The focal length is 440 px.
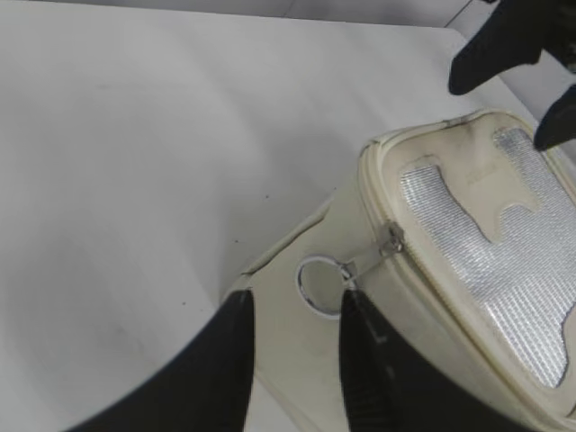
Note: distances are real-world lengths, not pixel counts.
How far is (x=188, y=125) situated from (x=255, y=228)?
0.10m

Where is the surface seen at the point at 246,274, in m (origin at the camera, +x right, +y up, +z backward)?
(-0.027, -0.047, -0.289)

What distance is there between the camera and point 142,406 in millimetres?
68

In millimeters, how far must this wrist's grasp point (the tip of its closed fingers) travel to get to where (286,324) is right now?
108

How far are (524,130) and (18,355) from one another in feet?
1.02

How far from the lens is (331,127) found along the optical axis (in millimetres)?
444

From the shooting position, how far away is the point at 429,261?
0.17m

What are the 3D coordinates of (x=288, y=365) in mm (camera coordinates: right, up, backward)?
(0, -87, -235)

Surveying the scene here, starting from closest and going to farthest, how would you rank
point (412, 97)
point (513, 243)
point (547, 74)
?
1. point (513, 243)
2. point (412, 97)
3. point (547, 74)

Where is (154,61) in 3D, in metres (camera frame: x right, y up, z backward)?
(-0.108, 0.113, -0.360)

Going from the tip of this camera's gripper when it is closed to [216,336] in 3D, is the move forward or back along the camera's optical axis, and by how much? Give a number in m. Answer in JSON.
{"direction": "back", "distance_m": 0.029}

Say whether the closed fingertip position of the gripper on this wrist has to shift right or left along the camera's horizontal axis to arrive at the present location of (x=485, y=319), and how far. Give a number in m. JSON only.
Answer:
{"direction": "right", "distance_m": 0.073}

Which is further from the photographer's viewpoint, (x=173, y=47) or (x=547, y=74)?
(x=547, y=74)

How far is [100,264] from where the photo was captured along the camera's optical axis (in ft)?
0.80

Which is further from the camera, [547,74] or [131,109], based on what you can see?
[547,74]

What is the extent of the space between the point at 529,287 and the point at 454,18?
819 millimetres

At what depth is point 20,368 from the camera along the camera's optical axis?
0.655ft

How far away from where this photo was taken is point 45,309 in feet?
0.72

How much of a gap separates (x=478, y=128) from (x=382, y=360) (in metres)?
0.21

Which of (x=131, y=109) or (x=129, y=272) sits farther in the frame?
(x=131, y=109)

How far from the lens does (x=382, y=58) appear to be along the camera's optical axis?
59.8 cm

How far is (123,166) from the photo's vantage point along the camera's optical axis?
0.947 feet

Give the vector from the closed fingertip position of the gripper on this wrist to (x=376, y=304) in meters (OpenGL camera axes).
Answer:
(0.033, -0.007, -0.060)

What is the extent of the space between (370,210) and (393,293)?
0.03 metres

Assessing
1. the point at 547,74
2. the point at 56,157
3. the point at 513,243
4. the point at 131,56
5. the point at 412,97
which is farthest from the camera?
the point at 547,74

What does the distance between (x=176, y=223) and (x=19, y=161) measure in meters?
0.09

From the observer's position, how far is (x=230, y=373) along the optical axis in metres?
0.08
